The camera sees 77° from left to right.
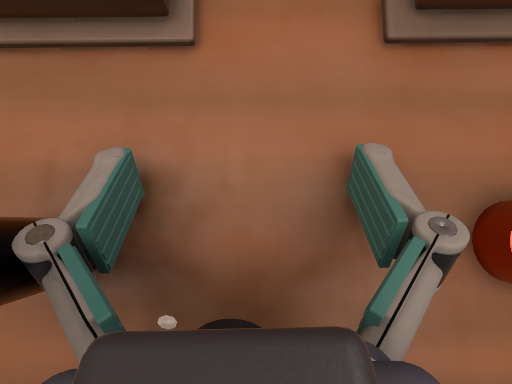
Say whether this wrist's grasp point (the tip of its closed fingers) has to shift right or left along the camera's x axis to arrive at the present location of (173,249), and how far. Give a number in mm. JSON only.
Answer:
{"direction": "left", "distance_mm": 33}

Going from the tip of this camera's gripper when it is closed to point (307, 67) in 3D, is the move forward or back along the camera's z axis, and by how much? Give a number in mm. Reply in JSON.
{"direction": "forward", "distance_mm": 18}

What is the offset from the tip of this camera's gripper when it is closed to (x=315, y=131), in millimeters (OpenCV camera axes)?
(33, -20, 15)

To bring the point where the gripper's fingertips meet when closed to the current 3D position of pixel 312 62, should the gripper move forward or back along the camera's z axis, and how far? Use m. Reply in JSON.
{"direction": "forward", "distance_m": 0.019}

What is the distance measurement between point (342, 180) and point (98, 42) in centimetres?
13.0

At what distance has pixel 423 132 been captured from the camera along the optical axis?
0.15m

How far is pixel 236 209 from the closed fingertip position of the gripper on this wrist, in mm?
20

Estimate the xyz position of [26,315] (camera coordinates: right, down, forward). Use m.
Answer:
(-0.102, 0.055, 0.142)

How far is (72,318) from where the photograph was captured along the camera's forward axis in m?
0.08

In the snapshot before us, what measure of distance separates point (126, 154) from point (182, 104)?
0.133 feet

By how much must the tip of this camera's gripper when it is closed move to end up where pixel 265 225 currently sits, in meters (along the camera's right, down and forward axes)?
(0.009, 0.024, 0.011)

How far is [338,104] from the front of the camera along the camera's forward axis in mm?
153

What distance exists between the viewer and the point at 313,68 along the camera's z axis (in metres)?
0.15

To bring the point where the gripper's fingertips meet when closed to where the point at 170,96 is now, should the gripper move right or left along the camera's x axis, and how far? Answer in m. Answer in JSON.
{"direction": "left", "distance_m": 0.036}

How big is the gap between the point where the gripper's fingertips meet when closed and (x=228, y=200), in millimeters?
19

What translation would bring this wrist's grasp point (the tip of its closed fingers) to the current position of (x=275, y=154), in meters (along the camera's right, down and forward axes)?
(0.014, -0.009, 0.014)

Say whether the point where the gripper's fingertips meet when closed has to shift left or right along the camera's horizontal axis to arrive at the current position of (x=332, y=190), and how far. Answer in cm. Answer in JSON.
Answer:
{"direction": "right", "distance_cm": 4.0}

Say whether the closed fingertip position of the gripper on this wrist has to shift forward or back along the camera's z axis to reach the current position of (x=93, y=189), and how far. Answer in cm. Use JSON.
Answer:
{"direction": "back", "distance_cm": 2.8}

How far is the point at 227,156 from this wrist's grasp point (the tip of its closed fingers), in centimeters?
1.8

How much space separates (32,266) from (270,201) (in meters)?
0.09
